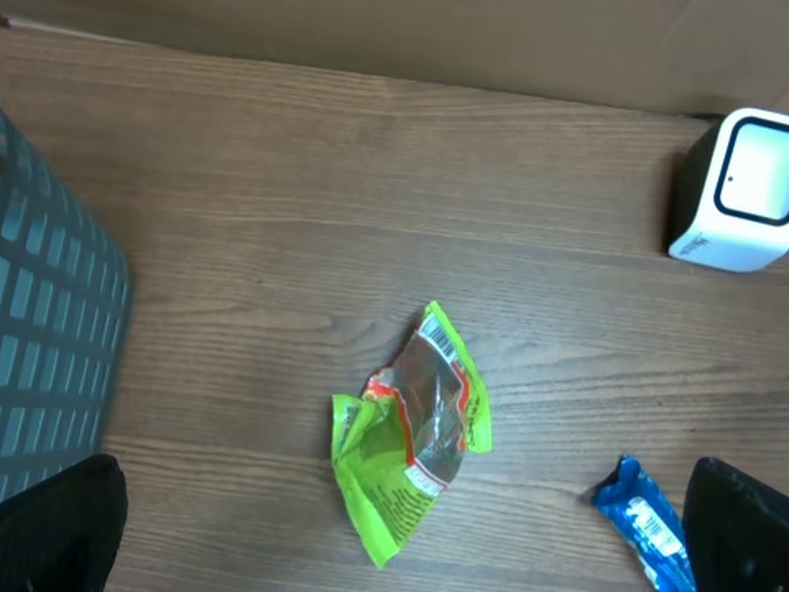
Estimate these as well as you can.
**how far r the fingers from the green packet**
31.6 cm.

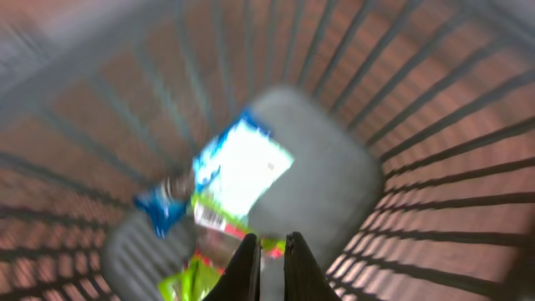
**how far r the fingers from the green packet @ column 188, row 285**
24.6 cm.

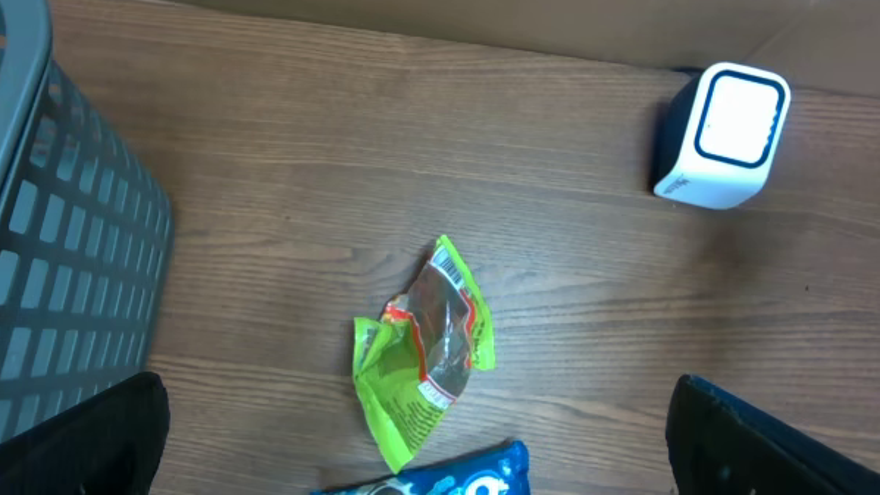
**how far r the fingers from the basket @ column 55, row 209**
27.0 cm.

